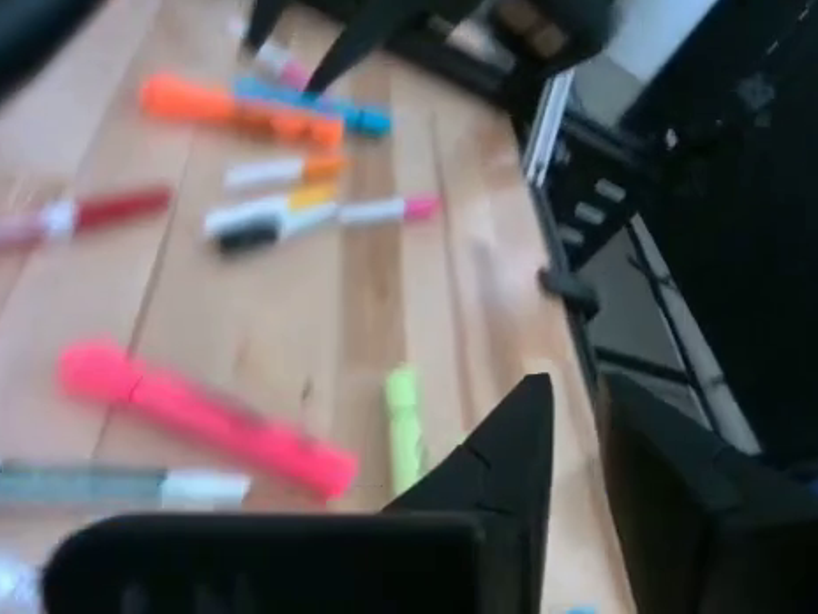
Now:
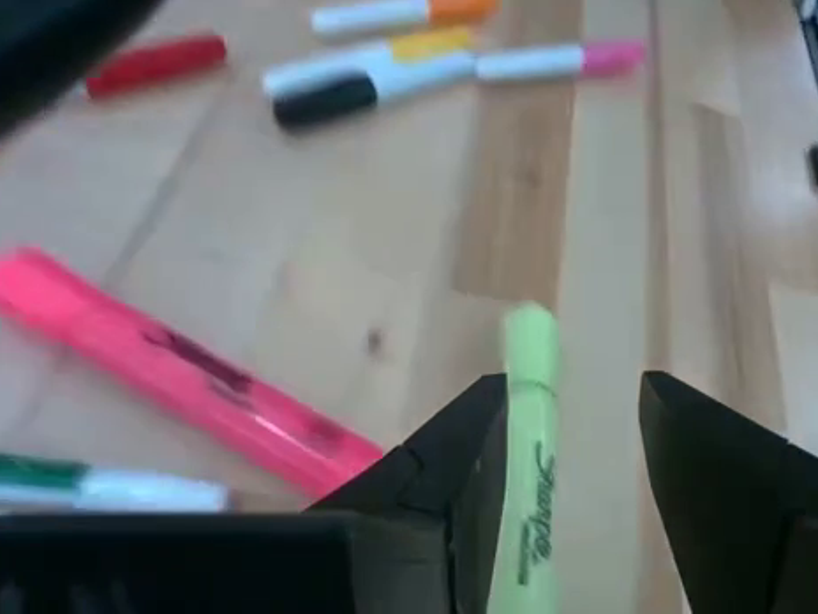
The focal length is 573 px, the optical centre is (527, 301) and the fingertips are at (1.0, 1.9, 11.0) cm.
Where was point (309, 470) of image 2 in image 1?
[299, 466]
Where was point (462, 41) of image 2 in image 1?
[330, 196]
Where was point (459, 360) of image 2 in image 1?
[360, 402]
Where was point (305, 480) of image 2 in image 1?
[296, 473]
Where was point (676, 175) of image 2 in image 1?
[464, 286]
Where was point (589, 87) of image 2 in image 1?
[409, 228]
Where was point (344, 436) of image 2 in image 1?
[316, 448]
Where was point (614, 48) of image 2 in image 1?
[423, 202]
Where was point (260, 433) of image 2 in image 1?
[268, 447]
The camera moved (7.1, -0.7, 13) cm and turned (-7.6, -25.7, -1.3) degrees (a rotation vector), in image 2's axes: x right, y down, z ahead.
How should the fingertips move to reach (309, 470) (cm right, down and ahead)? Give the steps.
In image 1: (299, 466)
Lens distortion: small
Without the rotation = (299, 466) rotated by (7.6, 25.7, 1.3) degrees = (567, 375)
Disparity in x = 567 - 309 = 258 px
Pixels from centre = 567 - 527 = 40 px
Depth = (focal length * move right - pixels from centre * move ahead) / disparity = (573 * 7.1 - 40 * 13) / 258 = (4068.3 - 520) / 258 = 3548.3 / 258 = 13.8 cm
Right of the camera = (x - centre x) * depth / focal length = (309 - 527) * 13.8 / 573 = -5.3 cm
Down from the camera = (y - centre y) * depth / focal length = (470 - 301) * 13.8 / 573 = 4.1 cm
From the fingertips = (right, down, depth) - fingertips = (-5.3, 4.1, 13.8) - (1.0, 1.9, 11.0) = (-6.3, 2.2, 2.8) cm
Would closing now pinch that exact spot? no
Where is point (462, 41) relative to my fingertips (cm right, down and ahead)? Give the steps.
In image 1: (330, 196)
Lens distortion: small
Without the rotation = (330, 196) rotated by (7.6, 25.7, 1.3) degrees = (596, 119)
Disparity in x = 596 - 462 = 134 px
Pixels from centre = 596 - 527 = 69 px
Depth = (focal length * move right - pixels from centre * move ahead) / disparity = (573 * 7.1 - 69 * 13) / 134 = (4068.3 - 897) / 134 = 3171.3 / 134 = 23.7 cm
Right of the camera = (x - centre x) * depth / focal length = (462 - 527) * 23.7 / 573 = -2.7 cm
Down from the camera = (y - centre y) * depth / focal length = (41 - 301) * 23.7 / 573 = -10.8 cm
From the fingertips = (right, down, depth) - fingertips = (-2.7, -10.8, 23.7) - (1.0, 1.9, 11.0) = (-3.7, -12.7, 12.7) cm
Would closing now pinch that exact spot? no
